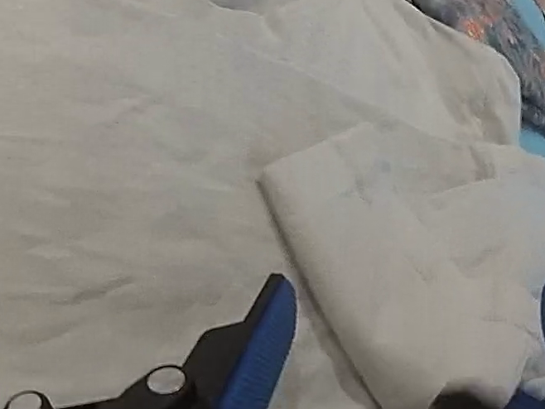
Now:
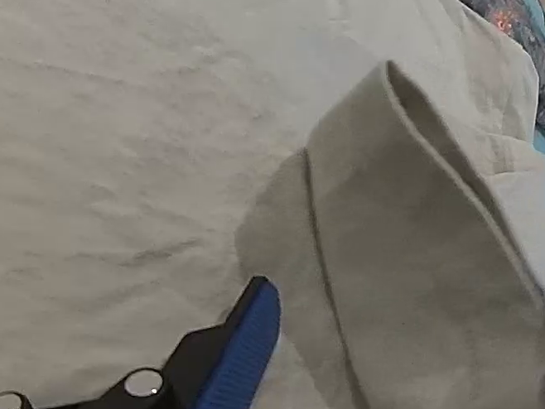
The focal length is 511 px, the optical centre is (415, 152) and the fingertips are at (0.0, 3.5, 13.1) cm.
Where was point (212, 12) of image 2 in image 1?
[136, 65]
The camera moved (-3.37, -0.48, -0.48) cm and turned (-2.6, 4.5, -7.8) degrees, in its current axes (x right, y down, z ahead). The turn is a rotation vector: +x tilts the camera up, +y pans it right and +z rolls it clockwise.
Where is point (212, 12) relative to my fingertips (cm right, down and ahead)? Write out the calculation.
Same point in image 1: (136, 65)
Lens distortion: too large to triangulate
Depth by eye ≈ 13.8 cm
Right of the camera ≈ -6.0 cm
Down from the camera ≈ -4.1 cm
From the fingertips = (right, down, depth) - fingertips = (-6.0, -4.1, 13.8) - (0.0, 3.5, 13.1) = (-6.0, -7.6, 0.7) cm
Between the fingers? no
